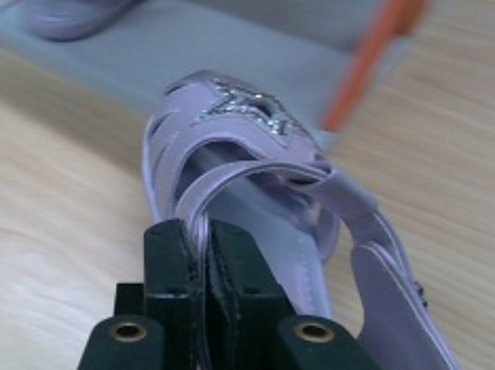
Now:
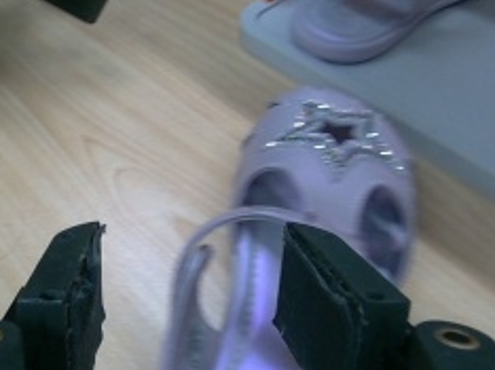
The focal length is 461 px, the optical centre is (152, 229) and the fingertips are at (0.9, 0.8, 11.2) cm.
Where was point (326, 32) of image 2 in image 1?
[46, 16]
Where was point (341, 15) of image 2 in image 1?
[56, 1]
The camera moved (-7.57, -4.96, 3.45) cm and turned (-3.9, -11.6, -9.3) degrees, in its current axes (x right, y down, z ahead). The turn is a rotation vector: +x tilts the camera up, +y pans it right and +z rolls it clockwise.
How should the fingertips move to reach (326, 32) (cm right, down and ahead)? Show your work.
In image 1: (46, 16)
Lens distortion: small
Without the rotation = (46, 16) rotated by (3.9, 11.6, 9.3) degrees = (177, -26)
Shift in x = 177 - 326 = -149 px
Pixels from centre = 177 - 152 = 25 px
Depth = (focal length * move right - pixels from centre * move ahead) / shift = (461 * (-7.57) - 25 * 3.45) / (-149) = (-3489.77 - 86.25) / (-149) = -3576.02 / (-149) = 24.0 cm
Right of the camera ≈ 9.2 cm
Down from the camera ≈ -10.4 cm
From the fingertips = (right, down, depth) - fingertips = (9.2, -10.4, 24.0) - (0.9, 0.8, 11.2) = (8.3, -11.2, 12.8) cm
Would closing now pinch that exact spot? no
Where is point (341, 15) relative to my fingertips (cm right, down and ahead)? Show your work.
In image 1: (56, 1)
Lens distortion: small
Without the rotation = (56, 1) rotated by (3.9, 11.6, 9.3) degrees = (190, -41)
Shift in x = 190 - 341 = -151 px
Pixels from centre = 190 - 152 = 38 px
Depth = (focal length * move right - pixels from centre * move ahead) / shift = (461 * (-7.57) - 38 * 3.45) / (-151) = (-3489.77 - 131.1) / (-151) = -3620.87 / (-151) = 24.0 cm
Right of the camera ≈ 9.9 cm
Down from the camera ≈ -11.3 cm
From the fingertips = (right, down, depth) - fingertips = (9.9, -11.3, 24.0) - (0.9, 0.8, 11.2) = (9.0, -12.1, 12.8) cm
Would closing now pinch that exact spot? no
